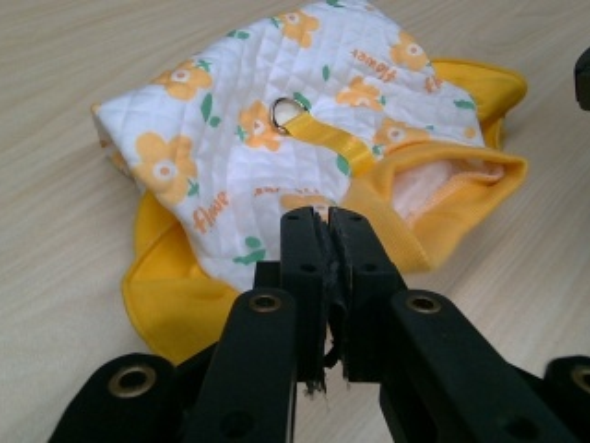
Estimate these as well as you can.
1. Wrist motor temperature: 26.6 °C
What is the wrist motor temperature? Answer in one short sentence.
The wrist motor temperature is 26.6 °C.
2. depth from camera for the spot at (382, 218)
Around 16.3 centimeters
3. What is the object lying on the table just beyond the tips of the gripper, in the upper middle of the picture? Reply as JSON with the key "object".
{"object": "quilted garment with a flower print"}
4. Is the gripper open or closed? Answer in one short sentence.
The gripper is closed.
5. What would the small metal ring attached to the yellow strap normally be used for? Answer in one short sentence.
It is normally used for clipping something on, such as a leash.
